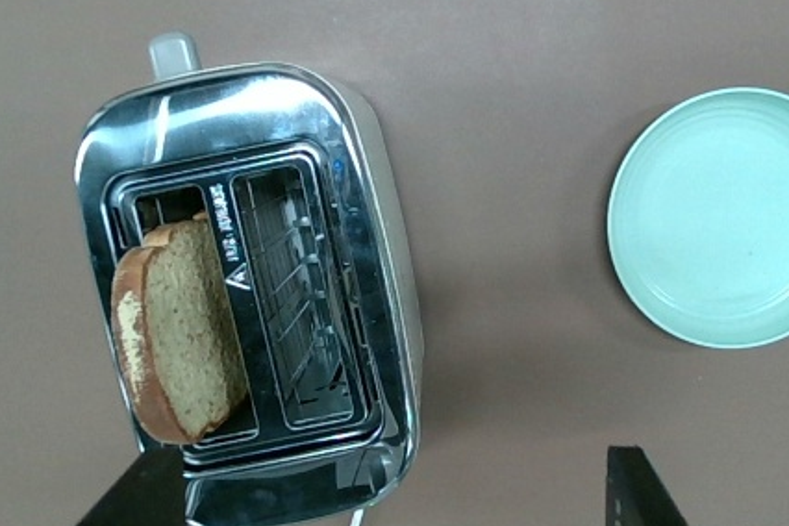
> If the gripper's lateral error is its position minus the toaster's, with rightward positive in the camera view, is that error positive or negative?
positive
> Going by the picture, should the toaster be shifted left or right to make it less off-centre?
right
